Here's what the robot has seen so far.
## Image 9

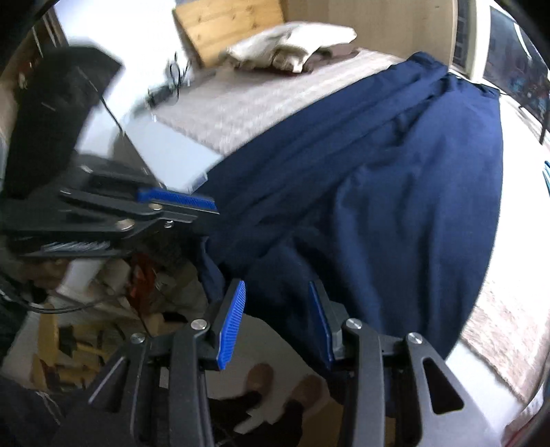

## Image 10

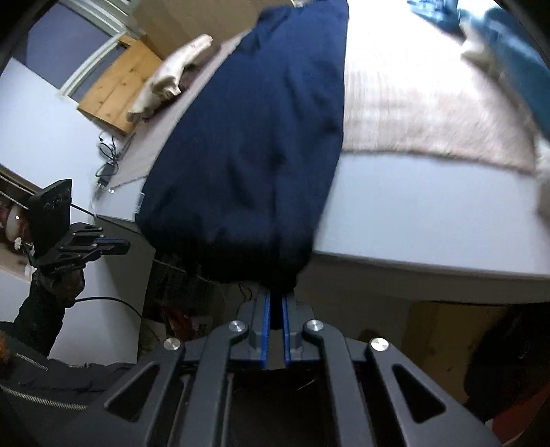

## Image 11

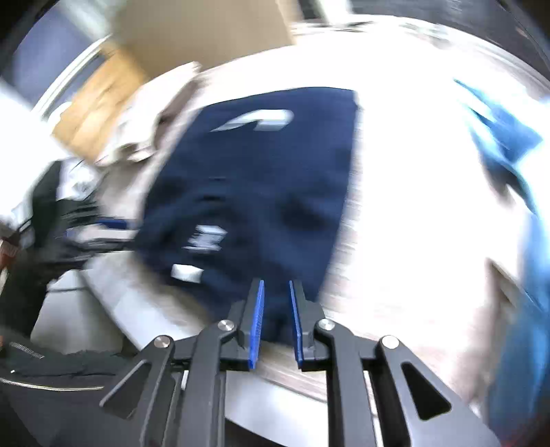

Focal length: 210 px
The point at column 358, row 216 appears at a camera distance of 0.198m.
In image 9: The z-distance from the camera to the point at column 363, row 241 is 0.141m.
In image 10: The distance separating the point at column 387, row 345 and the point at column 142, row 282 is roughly 0.896m.
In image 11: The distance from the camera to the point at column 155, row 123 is 0.344m.
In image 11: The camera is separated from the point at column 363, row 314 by 0.166m.
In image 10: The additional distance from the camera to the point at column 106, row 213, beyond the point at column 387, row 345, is 0.350m.
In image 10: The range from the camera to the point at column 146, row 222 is 0.180m.
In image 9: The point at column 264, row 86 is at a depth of 0.314m.
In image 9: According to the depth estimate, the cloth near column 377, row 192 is 0.157m from the camera.
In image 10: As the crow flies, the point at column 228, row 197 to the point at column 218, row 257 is 0.043m.
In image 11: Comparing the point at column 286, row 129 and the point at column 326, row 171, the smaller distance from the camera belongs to the point at column 326, row 171.
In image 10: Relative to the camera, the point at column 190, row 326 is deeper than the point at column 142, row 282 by 0.195m.
